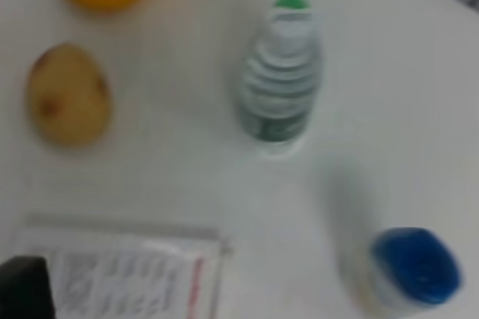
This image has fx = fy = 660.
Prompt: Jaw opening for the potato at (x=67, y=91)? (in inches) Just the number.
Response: 2.4

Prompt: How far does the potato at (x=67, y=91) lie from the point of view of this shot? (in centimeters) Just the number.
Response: 49.2

